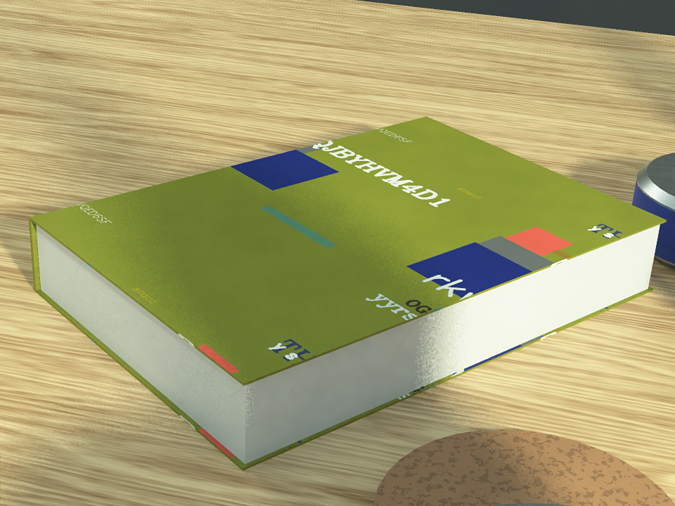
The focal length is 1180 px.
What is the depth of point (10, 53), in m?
0.801
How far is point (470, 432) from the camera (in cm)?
42.2
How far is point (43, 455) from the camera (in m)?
0.405
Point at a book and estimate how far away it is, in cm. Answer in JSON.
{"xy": [336, 277], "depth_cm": 45.6}
